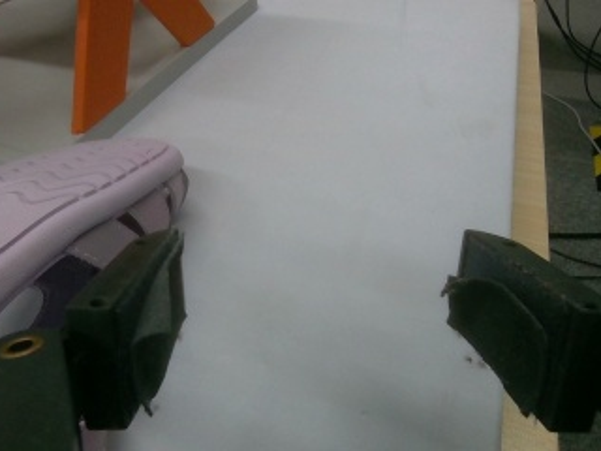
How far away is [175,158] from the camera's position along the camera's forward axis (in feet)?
0.516

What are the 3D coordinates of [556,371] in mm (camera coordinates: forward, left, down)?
(71, -43, 25)

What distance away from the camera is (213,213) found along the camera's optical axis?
0.615 ft

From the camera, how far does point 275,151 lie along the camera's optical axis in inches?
8.50

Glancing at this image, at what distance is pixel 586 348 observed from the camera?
0.223 feet

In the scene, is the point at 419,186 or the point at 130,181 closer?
the point at 130,181

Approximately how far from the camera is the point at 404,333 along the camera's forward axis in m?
0.146

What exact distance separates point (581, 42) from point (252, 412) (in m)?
2.294

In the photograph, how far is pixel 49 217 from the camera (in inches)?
4.35

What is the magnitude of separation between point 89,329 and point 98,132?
18.4cm

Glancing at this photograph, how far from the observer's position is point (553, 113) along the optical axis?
60.79 inches

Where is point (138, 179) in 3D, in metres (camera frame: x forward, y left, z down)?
(0.134, 0.055, -0.015)

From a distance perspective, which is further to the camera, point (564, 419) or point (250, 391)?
point (250, 391)

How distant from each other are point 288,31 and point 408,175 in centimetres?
18.1

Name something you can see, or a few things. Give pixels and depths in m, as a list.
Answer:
- overturned sandal (6,233): 0.104 m

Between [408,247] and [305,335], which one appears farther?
[408,247]

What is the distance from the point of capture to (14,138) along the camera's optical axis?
22.0 centimetres

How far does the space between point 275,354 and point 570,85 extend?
1.941 metres
